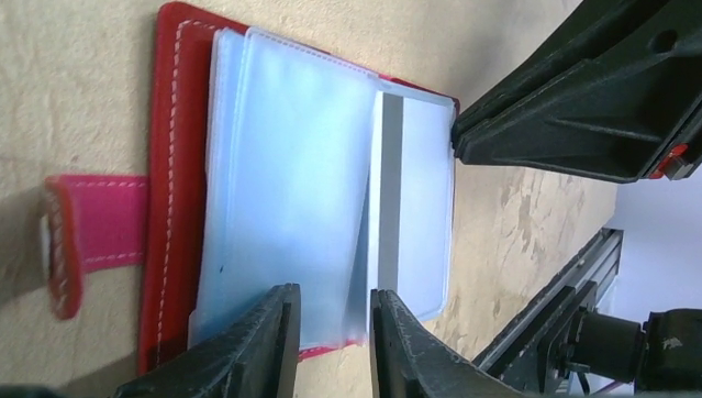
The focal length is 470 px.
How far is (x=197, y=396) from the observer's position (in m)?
0.065

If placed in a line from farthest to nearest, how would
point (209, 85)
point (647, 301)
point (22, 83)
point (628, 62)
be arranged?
1. point (647, 301)
2. point (628, 62)
3. point (209, 85)
4. point (22, 83)

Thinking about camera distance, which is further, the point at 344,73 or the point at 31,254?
the point at 344,73

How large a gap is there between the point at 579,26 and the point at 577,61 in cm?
1.3

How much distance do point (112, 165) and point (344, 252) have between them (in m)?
0.080

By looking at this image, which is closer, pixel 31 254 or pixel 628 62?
pixel 31 254

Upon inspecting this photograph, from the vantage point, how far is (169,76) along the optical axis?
0.113 m

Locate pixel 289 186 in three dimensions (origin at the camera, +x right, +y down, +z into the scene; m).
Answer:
(-0.018, -0.004, 0.140)

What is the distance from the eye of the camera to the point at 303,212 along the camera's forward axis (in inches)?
5.74

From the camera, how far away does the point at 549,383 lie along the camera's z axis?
1.455 ft

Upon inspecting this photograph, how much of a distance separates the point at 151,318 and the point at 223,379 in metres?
0.050

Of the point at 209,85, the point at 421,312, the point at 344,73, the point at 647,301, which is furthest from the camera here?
the point at 647,301

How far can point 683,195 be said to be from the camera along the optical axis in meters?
0.657

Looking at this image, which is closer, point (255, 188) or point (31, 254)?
point (31, 254)

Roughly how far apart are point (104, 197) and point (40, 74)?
0.091 feet

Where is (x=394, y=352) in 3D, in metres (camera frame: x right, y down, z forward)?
(0.009, 0.030, 0.091)

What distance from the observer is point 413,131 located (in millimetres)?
182

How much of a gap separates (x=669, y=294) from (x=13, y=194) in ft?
2.701

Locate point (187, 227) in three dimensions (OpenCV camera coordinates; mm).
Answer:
(-41, 7, 120)

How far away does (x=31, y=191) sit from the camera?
9.7cm

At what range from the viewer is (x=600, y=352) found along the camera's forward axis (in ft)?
1.477

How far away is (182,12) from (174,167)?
37 millimetres

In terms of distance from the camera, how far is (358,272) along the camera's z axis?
168 mm
